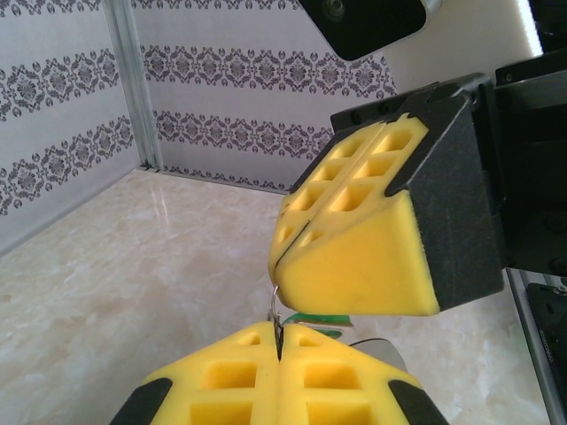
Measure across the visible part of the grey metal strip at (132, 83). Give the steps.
True size ≈ 4.5 cm
Endpoints: (123, 86), (145, 81)
Apparent size = √((145 − 123)² + (86 − 81)²) = 23 px
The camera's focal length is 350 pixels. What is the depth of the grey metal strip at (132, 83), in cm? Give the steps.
Distance = focal length × true size ÷ apparent size = 350 × 4.5 ÷ 23 = 68.5 cm
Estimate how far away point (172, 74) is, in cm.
71.2
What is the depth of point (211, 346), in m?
0.077
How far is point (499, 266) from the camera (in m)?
0.102
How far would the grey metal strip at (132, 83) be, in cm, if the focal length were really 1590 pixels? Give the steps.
Distance = focal length × true size ÷ apparent size = 1590 × 4.5 ÷ 23 = 311.1 cm
